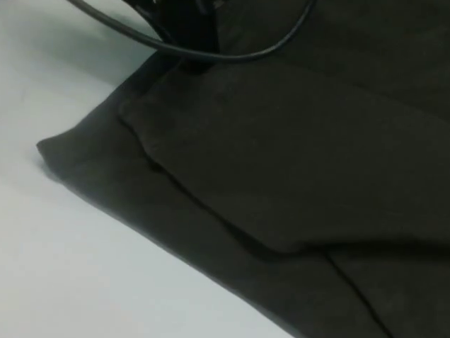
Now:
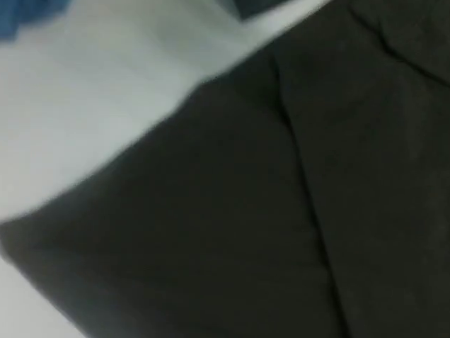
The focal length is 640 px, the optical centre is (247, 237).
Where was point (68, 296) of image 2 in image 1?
[117, 201]
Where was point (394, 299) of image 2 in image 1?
[444, 138]
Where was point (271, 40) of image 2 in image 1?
out of view
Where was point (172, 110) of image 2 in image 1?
hidden
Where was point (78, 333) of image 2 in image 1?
[131, 232]
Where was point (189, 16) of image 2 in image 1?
out of view
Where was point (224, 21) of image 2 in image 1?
out of view
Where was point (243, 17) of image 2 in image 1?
out of view
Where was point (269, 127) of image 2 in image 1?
[289, 12]
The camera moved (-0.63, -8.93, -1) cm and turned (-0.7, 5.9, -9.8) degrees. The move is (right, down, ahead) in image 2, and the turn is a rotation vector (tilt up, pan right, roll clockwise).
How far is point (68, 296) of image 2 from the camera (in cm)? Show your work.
Same point in image 1: (117, 201)
Lens distortion: small
With the camera's turn undone = (117, 201) rotated by (0.7, -5.9, 9.8) degrees = (56, 164)
Disparity in y = 164 - 296 = -132 px
Pixels from centre = 164 - 237 = -73 px
Depth = (focal length · move down - pixels from centre · move ahead) / disparity = (640 · (-8.93) - (-73) · (-1)) / (-132) = (-5715.2 - 73) / (-132) = -5788.2 / (-132) = 43.9 cm
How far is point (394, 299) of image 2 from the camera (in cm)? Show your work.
Same point in image 1: (444, 138)
Lens distortion: small
With the camera's turn undone = (444, 138) rotated by (0.7, -5.9, 9.8) degrees = (389, 161)
Disparity in y = 161 - 299 = -138 px
Pixels from centre = 161 - 237 = -76 px
Depth = (focal length · move down - pixels from centre · move ahead) / disparity = (640 · (-8.93) - (-76) · (-1)) / (-138) = (-5715.2 - 76) / (-138) = -5791.2 / (-138) = 42.0 cm
